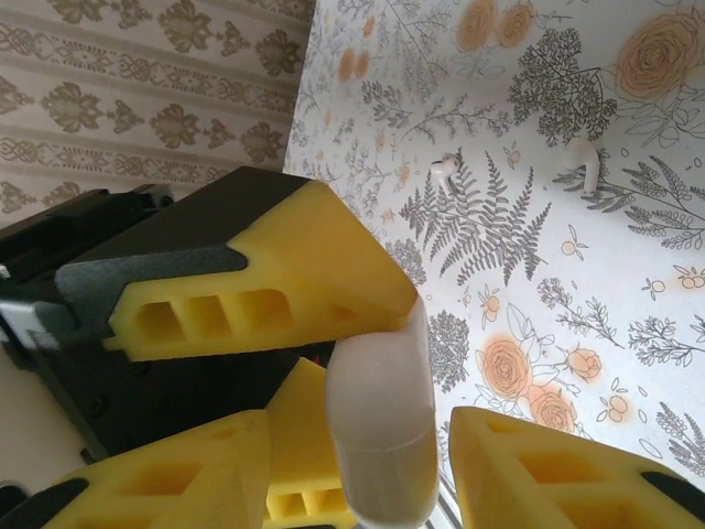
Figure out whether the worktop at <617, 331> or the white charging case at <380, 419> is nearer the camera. white charging case
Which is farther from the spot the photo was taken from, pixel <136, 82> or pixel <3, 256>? pixel <136, 82>
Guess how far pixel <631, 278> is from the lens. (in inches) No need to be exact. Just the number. 9
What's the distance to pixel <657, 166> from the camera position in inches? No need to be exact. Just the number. 8
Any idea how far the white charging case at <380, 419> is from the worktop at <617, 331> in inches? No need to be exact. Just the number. 8
